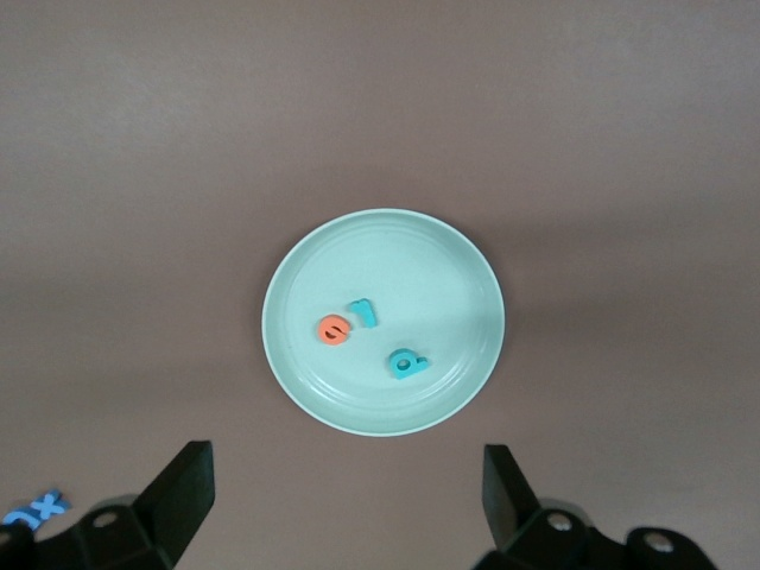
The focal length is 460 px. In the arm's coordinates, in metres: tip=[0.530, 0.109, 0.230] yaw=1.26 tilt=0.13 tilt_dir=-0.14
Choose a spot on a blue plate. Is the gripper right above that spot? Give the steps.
Blue plate: pixel (431, 290)
Spot straight below the gripper: (360, 290)
Gap right in the image: about 0.060 m
Gap up in the image: about -0.002 m
Image right, in the arm's axes = (cos(yaw), sin(yaw)) = (cos(1.26), sin(1.26)) = (0.306, 0.952)
Image up, in the arm's axes = (-sin(yaw), cos(yaw)) = (-0.952, 0.306)
Move = gap right * image right + gap up * image up = 0.060 * (0.306, 0.952) + (-0.002) * (-0.952, 0.306) = (0.020, 0.057) m
Goal = tip + move = (0.530, 0.109) + (0.020, 0.057) = (0.550, 0.166) m
Length of the move = sqrt(0.020^2 + 0.057^2) = 0.060 m
Lined up (within 0.02 m)? 0.060 >= 0.02, so no
